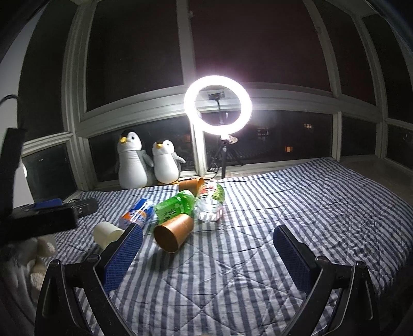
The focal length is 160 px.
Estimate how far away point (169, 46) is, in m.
0.587
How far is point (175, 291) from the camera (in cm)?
23.5
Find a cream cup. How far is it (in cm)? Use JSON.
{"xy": [107, 233], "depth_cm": 29.8}
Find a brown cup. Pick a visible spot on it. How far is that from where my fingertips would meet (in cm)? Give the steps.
Where the fingertips would meet: at (208, 223), depth ~ 12.9 cm
Brown cup: at (174, 233), depth ~ 32.1 cm
Ahead = object depth - fingertip depth = 32.1 - 12.9 = 19.2 cm
Right of the fingertips ~ -7.1 cm
Down from the fingertips ~ 7.8 cm
Straight-line distance = sqrt(ahead**2 + right**2 + down**2) = sqrt(19.2**2 + (-7.1)**2 + 7.8**2) = 21.9 cm
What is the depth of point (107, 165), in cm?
83.9
